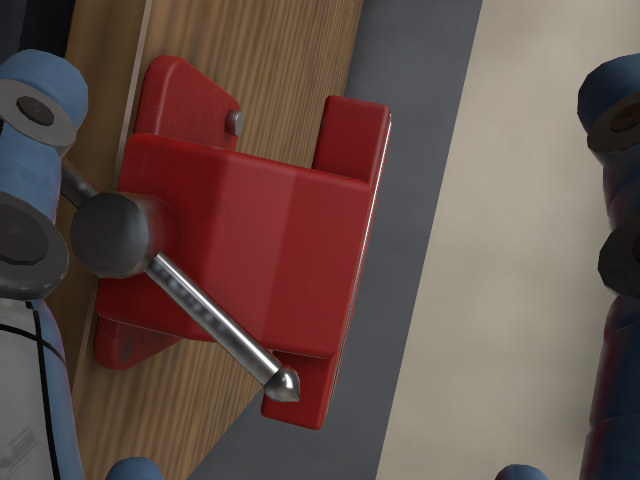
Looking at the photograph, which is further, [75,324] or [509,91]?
[509,91]

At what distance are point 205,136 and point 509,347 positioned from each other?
76.8 centimetres

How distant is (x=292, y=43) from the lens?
1.788ft

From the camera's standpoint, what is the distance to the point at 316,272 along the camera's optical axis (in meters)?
0.221

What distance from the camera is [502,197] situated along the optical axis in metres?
0.938

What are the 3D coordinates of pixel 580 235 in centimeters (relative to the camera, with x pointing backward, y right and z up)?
(-92.3, 43.8, 0.8)

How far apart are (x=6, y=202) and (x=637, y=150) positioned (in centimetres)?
8.1

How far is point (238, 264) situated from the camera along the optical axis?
0.700 ft

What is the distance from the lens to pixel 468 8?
93.6cm

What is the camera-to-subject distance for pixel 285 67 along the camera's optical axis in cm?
53.9

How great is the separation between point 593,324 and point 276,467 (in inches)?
24.04

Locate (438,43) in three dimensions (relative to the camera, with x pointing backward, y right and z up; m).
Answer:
(-0.944, 0.204, 0.338)

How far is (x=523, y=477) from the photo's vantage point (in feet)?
0.462

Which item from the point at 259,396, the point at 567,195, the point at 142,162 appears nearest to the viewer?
the point at 142,162

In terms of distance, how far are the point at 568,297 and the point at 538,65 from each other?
394 millimetres

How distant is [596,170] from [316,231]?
0.844m

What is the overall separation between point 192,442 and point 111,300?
0.332 m

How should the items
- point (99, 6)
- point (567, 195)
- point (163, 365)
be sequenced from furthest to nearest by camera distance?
point (567, 195), point (163, 365), point (99, 6)

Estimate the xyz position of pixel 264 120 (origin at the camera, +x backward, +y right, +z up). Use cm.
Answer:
(-50.6, -5.1, 11.0)

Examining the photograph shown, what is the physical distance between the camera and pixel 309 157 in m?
0.773

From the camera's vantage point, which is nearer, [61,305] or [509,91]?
[61,305]

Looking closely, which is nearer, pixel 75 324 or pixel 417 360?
pixel 75 324

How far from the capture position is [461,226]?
37.37 inches
